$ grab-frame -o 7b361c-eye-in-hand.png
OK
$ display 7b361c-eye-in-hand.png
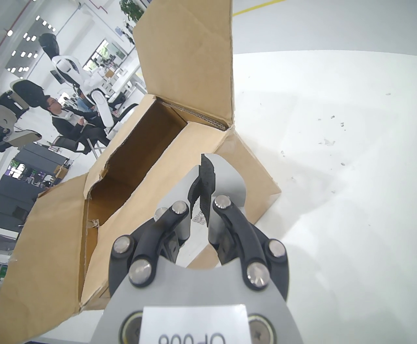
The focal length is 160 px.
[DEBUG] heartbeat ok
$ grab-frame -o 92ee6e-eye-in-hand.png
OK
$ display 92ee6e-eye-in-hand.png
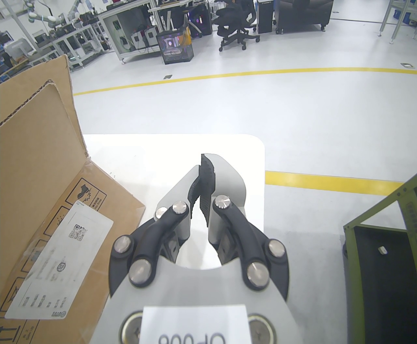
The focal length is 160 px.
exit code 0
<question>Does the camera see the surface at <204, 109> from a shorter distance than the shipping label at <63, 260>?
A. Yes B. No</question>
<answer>B</answer>
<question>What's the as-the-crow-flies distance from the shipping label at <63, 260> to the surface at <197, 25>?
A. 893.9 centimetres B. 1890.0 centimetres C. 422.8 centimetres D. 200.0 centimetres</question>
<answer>C</answer>
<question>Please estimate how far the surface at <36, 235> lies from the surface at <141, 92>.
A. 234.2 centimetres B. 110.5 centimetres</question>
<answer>A</answer>
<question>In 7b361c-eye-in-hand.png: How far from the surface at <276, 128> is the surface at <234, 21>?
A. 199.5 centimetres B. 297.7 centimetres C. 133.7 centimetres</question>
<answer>B</answer>
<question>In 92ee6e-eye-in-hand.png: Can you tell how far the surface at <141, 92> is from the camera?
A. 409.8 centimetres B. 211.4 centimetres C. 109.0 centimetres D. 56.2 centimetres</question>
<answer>B</answer>
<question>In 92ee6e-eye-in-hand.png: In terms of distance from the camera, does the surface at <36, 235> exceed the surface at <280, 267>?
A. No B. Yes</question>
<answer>B</answer>
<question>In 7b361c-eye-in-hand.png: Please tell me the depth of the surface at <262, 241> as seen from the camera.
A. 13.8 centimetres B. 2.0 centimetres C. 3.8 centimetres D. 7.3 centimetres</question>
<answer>D</answer>
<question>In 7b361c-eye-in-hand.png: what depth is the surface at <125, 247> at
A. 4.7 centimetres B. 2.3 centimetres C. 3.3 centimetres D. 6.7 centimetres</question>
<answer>D</answer>
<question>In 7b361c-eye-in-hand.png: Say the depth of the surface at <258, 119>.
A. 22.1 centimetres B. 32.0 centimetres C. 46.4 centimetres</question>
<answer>B</answer>
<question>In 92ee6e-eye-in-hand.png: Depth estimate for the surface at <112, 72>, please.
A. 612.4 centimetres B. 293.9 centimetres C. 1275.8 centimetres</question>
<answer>B</answer>
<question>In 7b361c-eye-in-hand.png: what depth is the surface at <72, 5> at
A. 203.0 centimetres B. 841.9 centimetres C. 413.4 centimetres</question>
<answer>C</answer>
